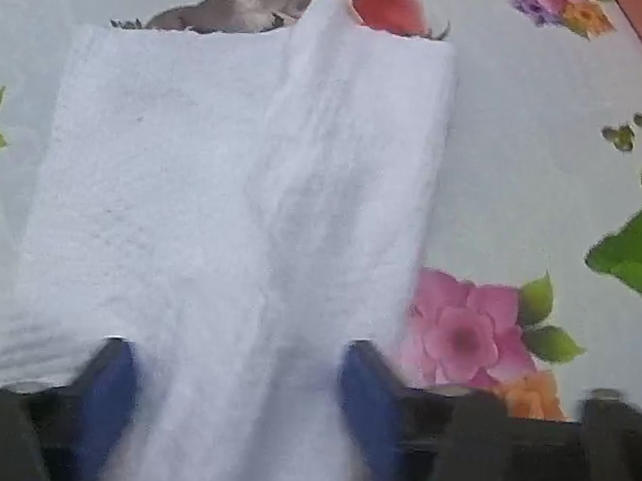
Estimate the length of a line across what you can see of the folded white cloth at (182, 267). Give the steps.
Actual size: about 10.5 cm
Edge pixels: (22, 233), (405, 316)
Size in the image = sqrt((405 - 22)^2 + (316 - 233)^2) = 392 px
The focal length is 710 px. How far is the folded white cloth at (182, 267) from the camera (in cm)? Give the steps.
Distance = focal length * actual size / size in the image = 710 * 10.5 / 392 = 19.0 cm
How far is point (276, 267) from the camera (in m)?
0.171
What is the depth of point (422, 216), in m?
0.193
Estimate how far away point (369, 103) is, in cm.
21.5
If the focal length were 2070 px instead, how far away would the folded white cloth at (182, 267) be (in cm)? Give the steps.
Distance = focal length * actual size / size in the image = 2070 * 10.5 / 392 = 55.4 cm
